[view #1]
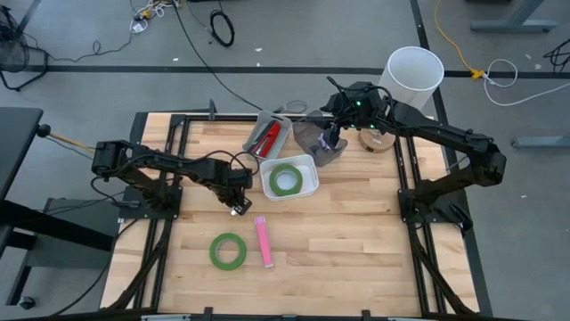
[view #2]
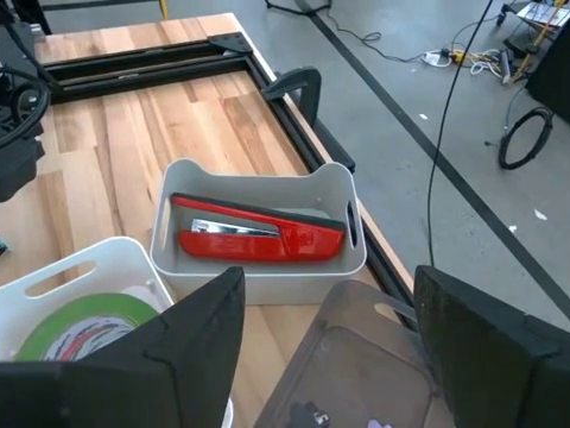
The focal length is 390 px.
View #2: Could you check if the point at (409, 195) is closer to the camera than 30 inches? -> no
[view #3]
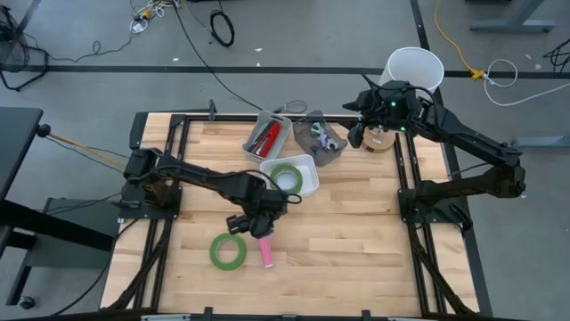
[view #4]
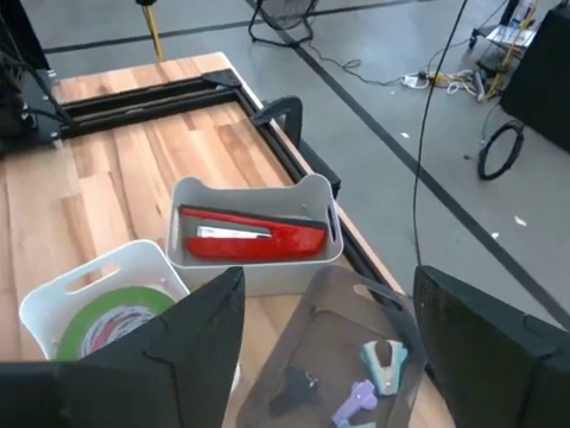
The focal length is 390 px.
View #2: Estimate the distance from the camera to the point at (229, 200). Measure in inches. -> Looking through the camera, the point at (229, 200) is about 17.6 inches away.
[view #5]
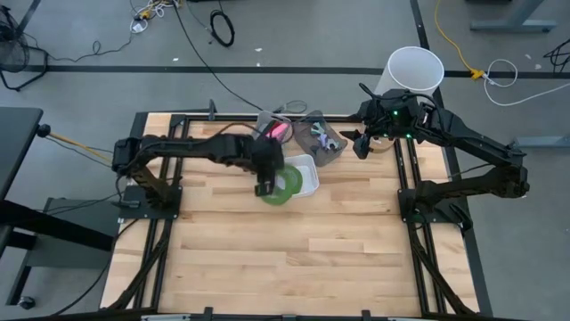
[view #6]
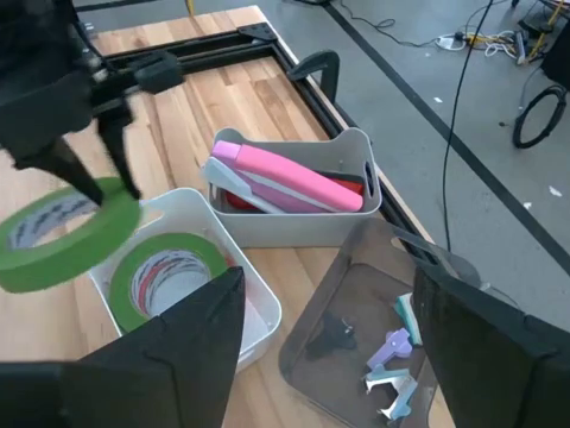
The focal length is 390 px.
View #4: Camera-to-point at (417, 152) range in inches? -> The point at (417, 152) appears at a camera distance of 78.5 inches.
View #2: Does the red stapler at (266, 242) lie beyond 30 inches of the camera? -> no
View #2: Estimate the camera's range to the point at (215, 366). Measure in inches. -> Along the camera's viewing axis, the point at (215, 366) is 3.0 inches out.
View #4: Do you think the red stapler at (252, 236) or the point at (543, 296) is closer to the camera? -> Of the red stapler at (252, 236) and the point at (543, 296), the one in front from the camera's view is the red stapler at (252, 236).
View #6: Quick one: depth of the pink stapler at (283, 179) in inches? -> The range from the camera to the pink stapler at (283, 179) is 16.5 inches.
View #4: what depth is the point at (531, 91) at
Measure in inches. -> The point at (531, 91) lies at roughly 81.8 inches from the camera.
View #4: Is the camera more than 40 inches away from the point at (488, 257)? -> yes
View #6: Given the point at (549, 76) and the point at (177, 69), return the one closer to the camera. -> Between the point at (549, 76) and the point at (177, 69), the lens is nearest to the point at (177, 69).
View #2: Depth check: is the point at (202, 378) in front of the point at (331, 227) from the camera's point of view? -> yes
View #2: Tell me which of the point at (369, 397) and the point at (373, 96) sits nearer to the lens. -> Weighing the point at (369, 397) against the point at (373, 96) for camera distance, the nearer is the point at (369, 397).
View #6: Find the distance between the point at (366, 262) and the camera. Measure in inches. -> From where the picture was taken, the point at (366, 262) is about 18.5 inches away.
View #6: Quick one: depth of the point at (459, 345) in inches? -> The point at (459, 345) appears at a camera distance of 3.1 inches.
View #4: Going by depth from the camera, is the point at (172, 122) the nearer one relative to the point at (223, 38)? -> yes
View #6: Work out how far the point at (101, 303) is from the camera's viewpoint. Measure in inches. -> In camera coordinates, the point at (101, 303) has a depth of 17.2 inches.
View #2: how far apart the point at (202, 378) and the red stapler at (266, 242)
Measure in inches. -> A string stretched from the point at (202, 378) to the red stapler at (266, 242) would measure 13.2 inches.
